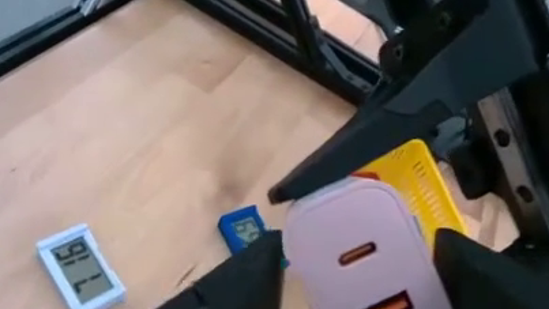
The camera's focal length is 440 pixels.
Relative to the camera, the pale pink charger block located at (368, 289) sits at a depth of 3.6 inches.
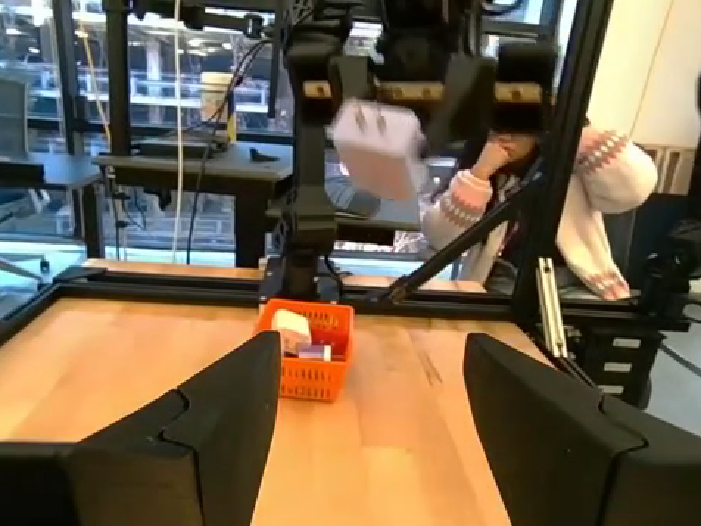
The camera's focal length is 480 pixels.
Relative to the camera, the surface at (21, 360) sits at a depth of 20.9 inches.
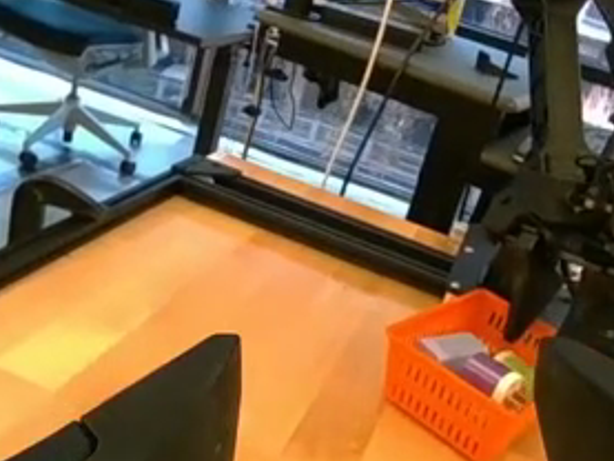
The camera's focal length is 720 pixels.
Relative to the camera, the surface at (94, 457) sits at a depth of 2.7 inches.
